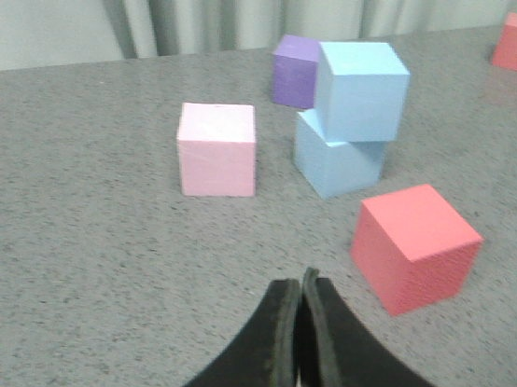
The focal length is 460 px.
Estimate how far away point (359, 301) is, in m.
0.337
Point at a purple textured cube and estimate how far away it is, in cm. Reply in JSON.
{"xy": [297, 53], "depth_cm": 51.2}
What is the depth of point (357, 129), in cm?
38.0
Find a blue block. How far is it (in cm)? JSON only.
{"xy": [364, 78], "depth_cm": 35.0}
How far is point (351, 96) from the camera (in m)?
0.359
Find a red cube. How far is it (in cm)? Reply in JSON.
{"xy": [415, 247], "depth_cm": 30.0}
